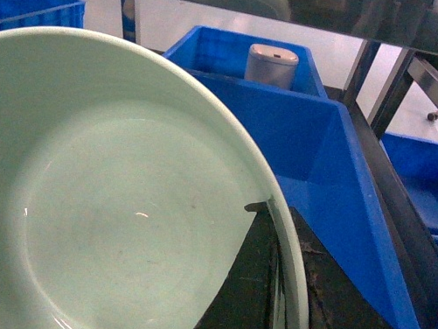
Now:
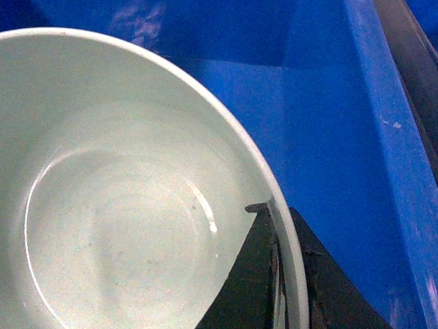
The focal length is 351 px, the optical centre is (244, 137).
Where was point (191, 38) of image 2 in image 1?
hidden
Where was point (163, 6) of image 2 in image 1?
hidden
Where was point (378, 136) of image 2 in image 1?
[362, 199]
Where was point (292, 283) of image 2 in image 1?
on the gripper
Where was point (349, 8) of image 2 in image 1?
[351, 153]
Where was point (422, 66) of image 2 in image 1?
[394, 191]
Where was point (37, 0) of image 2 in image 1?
hidden
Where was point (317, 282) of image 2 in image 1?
on the gripper
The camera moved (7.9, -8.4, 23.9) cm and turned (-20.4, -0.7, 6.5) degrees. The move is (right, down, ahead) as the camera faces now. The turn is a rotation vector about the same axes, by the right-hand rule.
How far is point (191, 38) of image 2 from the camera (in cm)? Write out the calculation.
Same point in image 1: hidden, so can't triangulate
Depth by eye ≈ 38.4 cm
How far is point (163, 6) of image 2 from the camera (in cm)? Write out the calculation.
Same point in image 1: hidden, so can't triangulate
Depth by eye ≈ 35.6 cm
